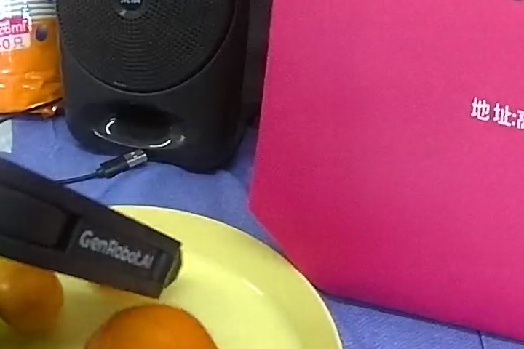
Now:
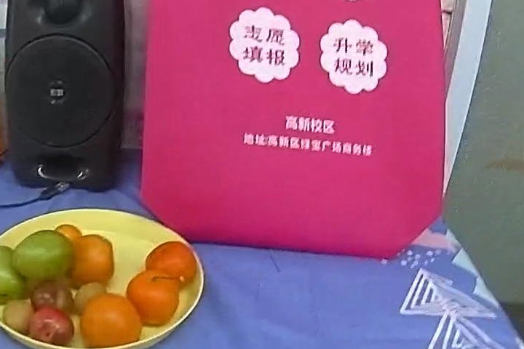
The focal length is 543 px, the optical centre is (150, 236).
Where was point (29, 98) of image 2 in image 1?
[87, 7]
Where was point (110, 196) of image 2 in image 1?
[216, 184]
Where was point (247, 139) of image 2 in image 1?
[477, 109]
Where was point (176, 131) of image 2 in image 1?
[333, 74]
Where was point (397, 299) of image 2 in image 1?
out of view
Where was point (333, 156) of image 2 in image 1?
out of view
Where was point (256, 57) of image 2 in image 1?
out of view
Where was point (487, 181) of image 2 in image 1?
out of view
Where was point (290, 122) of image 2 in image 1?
out of view
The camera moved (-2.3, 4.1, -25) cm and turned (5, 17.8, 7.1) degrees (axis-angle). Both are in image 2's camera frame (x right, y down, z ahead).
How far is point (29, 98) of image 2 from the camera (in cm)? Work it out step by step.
Match in image 1: (87, 7)
Lens distortion: too large to triangulate
Depth by eye ≈ 54.4 cm
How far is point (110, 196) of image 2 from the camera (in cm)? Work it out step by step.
Match in image 1: (216, 184)
Lens distortion: small
Corrected for the turn = (216, 184) rotated by (-5, -17.8, -7.1) degrees = (42, 234)
Shift in x = 42 - 110 = -68 px
Pixels from centre = 42 - 150 = -108 px
Depth = (focal length * move right - pixels from centre * move ahead) / shift = (543 * (-2.3) - (-108) * (-25)) / (-68) = (-1248.9 - 2700) / (-68) = -3948.9 / (-68) = 58.1 cm
